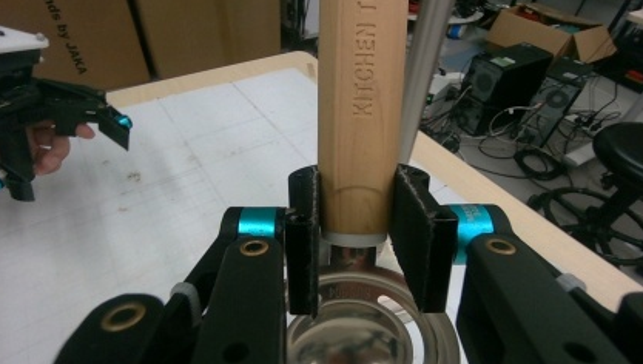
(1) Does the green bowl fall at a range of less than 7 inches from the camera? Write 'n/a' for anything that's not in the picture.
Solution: n/a
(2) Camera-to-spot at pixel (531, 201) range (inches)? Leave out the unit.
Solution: 50.0
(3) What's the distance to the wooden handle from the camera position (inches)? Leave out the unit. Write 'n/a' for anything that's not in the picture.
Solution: 3.5
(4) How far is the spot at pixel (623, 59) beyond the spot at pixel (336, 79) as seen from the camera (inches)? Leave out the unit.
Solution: 80.6
